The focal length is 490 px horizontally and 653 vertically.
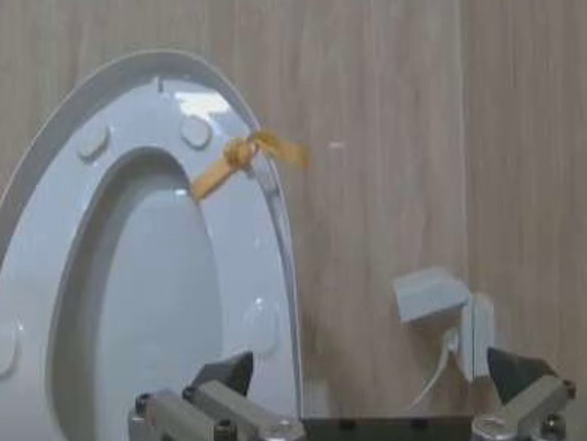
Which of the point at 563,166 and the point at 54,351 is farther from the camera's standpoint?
the point at 54,351

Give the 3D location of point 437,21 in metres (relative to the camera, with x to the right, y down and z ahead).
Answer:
(0.265, -0.273, 0.870)

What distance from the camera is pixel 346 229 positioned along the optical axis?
0.902 metres

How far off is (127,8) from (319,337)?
0.565m

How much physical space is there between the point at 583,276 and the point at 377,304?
18.16 inches

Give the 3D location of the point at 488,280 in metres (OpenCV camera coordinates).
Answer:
(0.320, 0.073, 0.769)

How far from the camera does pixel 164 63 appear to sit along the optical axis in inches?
25.78

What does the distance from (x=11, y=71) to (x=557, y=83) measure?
35.64 inches

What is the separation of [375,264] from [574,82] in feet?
1.557

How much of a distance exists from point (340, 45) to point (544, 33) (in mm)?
405

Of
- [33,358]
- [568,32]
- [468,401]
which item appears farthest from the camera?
[468,401]

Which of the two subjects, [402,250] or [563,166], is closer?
[563,166]

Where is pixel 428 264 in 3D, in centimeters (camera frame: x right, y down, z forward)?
(25.3, 6.0, 89.1)

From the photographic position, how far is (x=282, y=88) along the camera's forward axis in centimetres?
89.7

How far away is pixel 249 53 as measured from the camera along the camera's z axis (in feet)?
2.949

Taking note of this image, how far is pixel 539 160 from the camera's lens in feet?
1.851

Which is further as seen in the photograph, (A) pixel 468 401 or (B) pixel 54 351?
(A) pixel 468 401

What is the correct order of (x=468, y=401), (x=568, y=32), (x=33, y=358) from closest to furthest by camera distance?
(x=568, y=32)
(x=33, y=358)
(x=468, y=401)

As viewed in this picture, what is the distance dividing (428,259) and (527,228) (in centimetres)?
29.5

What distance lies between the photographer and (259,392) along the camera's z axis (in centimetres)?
55.2

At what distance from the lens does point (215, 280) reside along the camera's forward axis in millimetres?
626

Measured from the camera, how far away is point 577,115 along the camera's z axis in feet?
1.567

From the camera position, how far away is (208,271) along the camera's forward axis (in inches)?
24.81
